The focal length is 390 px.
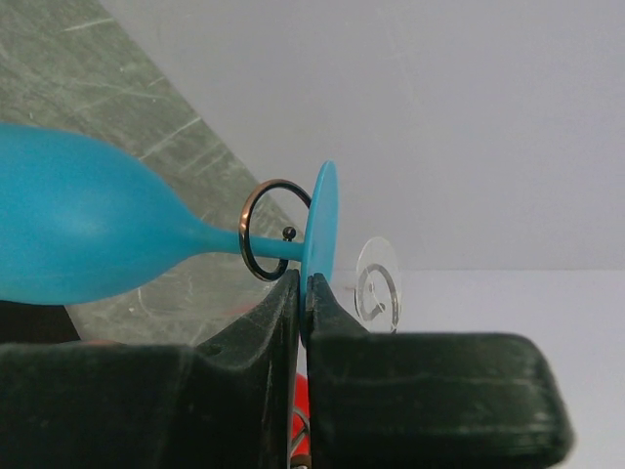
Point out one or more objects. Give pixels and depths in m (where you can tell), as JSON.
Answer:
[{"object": "curled wire hook", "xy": [257, 233]}, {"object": "blue bowl", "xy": [67, 234], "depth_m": 0.141}]

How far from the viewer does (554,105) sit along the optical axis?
369mm

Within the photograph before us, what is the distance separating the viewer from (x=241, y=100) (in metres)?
0.495

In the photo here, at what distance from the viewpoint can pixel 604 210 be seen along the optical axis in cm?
44.8

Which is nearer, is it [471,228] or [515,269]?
[471,228]

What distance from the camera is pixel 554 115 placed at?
0.377 meters

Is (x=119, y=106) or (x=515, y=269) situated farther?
(x=515, y=269)

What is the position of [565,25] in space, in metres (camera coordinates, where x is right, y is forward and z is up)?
(0.203, 0.312, 0.169)

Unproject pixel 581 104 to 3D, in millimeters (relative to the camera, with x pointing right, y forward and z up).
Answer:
(248, 360, 121)

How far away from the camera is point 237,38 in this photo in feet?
1.381

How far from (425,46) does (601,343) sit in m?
0.412

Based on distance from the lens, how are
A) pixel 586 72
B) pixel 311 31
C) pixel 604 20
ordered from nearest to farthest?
pixel 604 20, pixel 586 72, pixel 311 31

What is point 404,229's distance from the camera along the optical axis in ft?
1.962

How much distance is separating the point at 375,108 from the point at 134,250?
1.161 feet

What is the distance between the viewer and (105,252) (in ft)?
0.481

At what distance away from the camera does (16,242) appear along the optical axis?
138mm

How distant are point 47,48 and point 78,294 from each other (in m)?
0.364

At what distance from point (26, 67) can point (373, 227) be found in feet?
1.562
